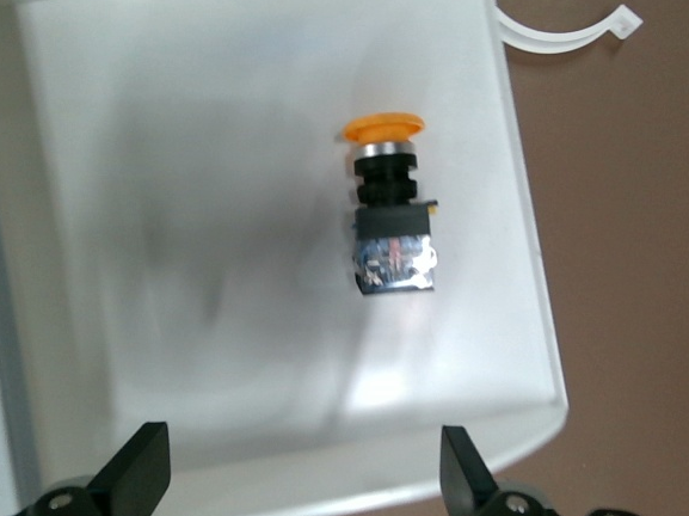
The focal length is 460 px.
Pixel (600, 117) closer than the button at (389, 219)?

No.

What's the straight distance from the drawer floor at (194, 219) over to the button at (389, 219)? In centimeters, please. Leave out the unit.

10.2

What's the depth to the drawer floor at (194, 219)? In centimeters, please. Leave out the unit.

23.7

quick q: pixel (94, 173) under 10 centimeters from the cam?

No.

Pixel (656, 399) nearer to the lens than pixel (197, 90)?

No.

From this vantage point, how far off is pixel (584, 57)? In centimeters, please. Leave out the unit.

44.8

